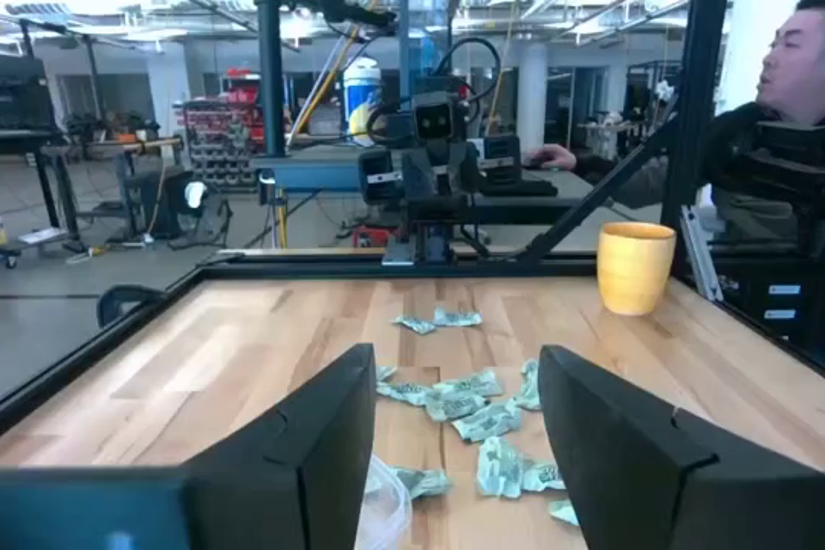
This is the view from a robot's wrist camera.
For my lab report, what is the width of the green-white packet seen at [498, 457]?
Options: 0.050 meters | 0.025 meters
0.025 meters

